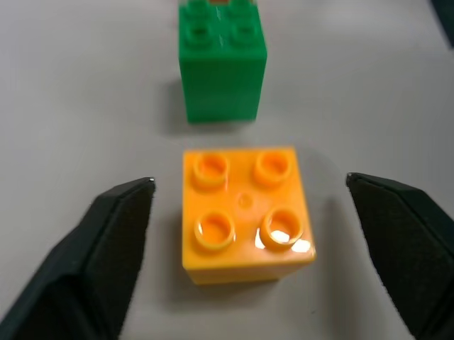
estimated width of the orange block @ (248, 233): 36 millimeters
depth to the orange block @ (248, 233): 78 millimeters
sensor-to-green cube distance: 101 millimeters
